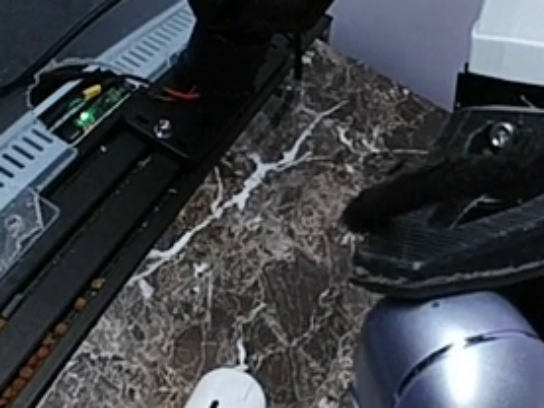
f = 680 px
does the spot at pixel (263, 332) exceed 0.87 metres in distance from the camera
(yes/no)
No.
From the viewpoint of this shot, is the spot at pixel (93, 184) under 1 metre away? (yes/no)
Yes.
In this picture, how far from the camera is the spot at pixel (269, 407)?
0.38 metres.
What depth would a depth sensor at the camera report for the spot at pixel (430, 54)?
0.69 metres.
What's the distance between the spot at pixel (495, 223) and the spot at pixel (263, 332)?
0.32 metres.
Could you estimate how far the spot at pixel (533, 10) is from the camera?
0.24 metres.
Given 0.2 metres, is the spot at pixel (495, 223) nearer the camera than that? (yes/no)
Yes.
